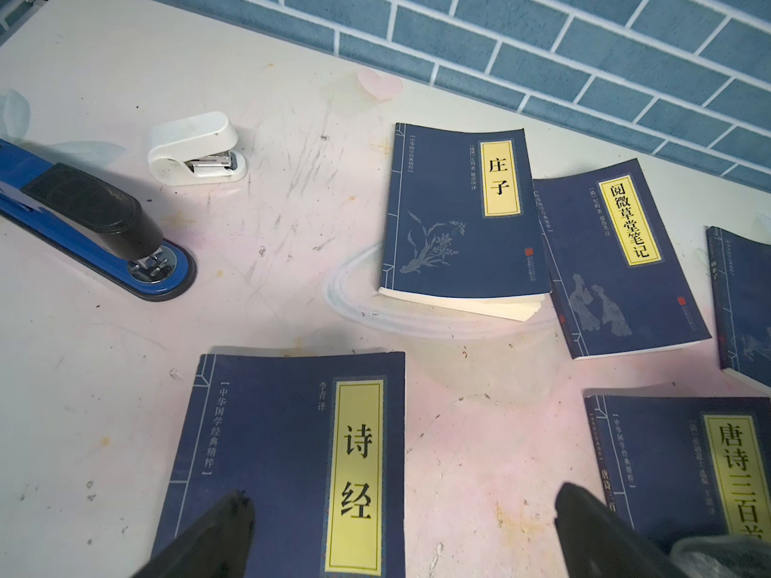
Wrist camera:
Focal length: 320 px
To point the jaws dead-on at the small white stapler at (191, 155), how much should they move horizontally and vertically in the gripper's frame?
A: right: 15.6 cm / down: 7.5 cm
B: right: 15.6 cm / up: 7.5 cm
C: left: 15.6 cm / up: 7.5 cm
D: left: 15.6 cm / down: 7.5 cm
C
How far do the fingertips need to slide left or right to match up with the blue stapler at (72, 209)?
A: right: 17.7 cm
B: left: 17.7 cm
B
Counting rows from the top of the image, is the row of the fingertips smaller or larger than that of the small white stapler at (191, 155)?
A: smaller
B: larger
B
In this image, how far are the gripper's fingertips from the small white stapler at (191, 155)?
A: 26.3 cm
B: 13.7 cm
A
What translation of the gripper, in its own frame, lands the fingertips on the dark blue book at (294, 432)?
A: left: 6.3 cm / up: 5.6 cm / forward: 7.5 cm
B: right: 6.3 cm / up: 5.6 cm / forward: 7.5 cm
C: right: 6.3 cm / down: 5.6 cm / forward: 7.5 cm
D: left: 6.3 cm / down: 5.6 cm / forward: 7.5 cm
D
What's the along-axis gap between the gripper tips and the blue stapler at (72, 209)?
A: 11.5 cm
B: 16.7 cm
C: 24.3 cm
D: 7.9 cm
A
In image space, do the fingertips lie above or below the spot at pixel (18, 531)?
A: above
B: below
A
